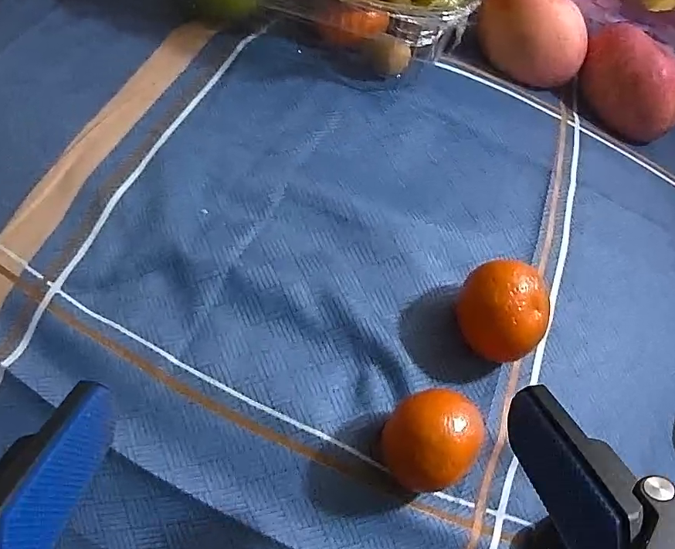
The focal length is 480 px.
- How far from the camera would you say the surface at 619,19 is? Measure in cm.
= 25.9
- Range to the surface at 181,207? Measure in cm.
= 19.5
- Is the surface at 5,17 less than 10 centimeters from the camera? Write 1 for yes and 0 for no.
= 0
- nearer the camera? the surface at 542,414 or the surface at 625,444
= surface at 542,414
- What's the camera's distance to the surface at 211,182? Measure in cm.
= 20.3
